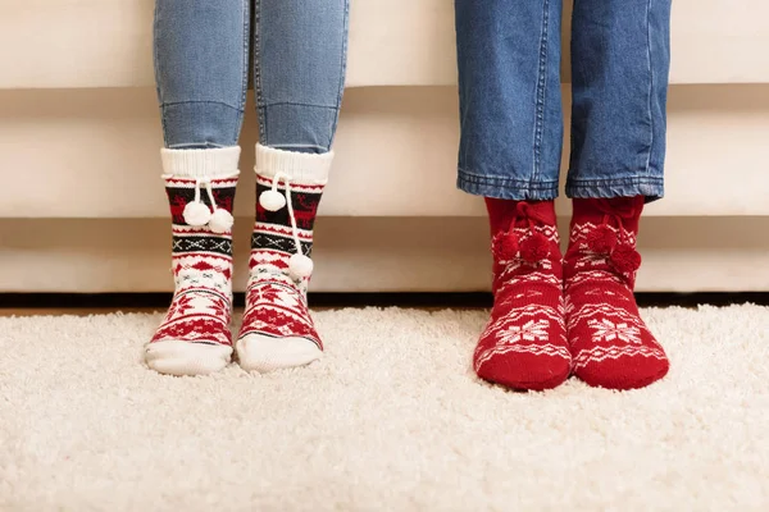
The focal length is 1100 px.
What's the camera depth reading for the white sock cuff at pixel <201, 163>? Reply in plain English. About 1.24 m from the camera.
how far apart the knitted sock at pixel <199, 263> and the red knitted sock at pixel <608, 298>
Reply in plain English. About 0.47 m.
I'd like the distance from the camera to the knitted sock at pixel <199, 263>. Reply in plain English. Roughly 1.27 m.
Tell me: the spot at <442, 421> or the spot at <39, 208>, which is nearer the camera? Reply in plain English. Going with the spot at <442, 421>.
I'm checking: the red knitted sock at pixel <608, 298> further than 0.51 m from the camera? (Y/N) Y
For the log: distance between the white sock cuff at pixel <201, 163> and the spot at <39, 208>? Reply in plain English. 0.30 m or so.
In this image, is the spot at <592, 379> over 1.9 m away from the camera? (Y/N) N
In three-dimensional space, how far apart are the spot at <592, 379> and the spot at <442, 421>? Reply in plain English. Best guess: 0.18 m.
